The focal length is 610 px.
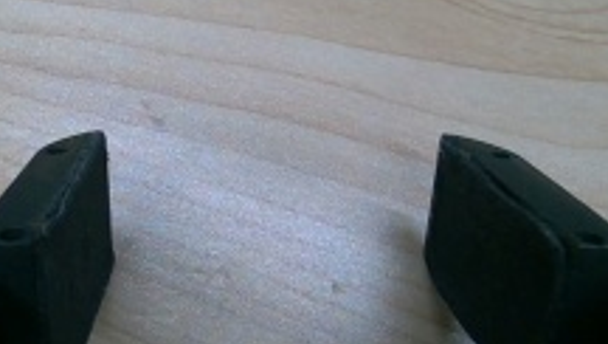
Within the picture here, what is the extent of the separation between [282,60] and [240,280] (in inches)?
1.90

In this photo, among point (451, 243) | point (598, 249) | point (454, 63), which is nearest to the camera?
point (598, 249)

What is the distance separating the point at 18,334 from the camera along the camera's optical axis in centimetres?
6.2

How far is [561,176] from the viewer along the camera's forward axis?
12.3 cm

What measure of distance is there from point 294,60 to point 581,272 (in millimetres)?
74

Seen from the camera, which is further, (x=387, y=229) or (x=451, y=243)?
(x=387, y=229)

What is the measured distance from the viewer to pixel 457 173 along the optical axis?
9.1 cm

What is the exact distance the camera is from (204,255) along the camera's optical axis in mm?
106

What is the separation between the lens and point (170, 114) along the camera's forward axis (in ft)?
0.389

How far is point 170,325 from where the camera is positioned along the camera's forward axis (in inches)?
3.92

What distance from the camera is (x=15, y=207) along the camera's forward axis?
66mm

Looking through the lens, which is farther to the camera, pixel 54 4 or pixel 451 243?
pixel 54 4

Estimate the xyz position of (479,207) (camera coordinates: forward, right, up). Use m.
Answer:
(0.085, 0.023, -0.005)

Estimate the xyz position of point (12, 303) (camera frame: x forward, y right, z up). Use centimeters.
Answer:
(6.1, -3.1, -1.4)

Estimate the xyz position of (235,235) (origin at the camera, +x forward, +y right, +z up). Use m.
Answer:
(0.108, -0.012, -0.011)

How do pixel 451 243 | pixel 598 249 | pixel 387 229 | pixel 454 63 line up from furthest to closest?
pixel 454 63 > pixel 387 229 > pixel 451 243 > pixel 598 249

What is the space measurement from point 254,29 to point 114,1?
32mm

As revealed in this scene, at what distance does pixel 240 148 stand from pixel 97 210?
4.0 cm

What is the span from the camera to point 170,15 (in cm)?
13.0

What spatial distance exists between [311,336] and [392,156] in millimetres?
38

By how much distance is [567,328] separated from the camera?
7.4 centimetres

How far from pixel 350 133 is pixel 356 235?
2.1cm
